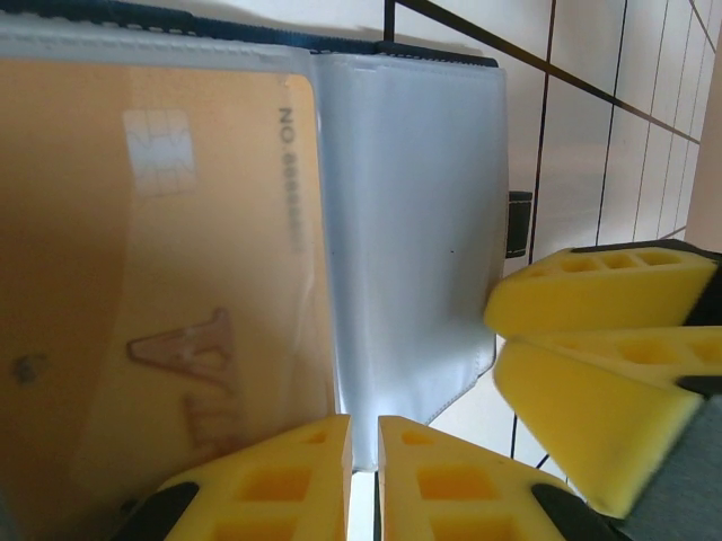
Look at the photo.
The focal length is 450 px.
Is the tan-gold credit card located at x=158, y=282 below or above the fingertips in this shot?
above

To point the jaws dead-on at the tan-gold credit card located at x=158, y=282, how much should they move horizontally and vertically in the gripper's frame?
0.033 m to the left, 0.040 m up

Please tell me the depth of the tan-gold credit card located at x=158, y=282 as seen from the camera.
~0.070 m

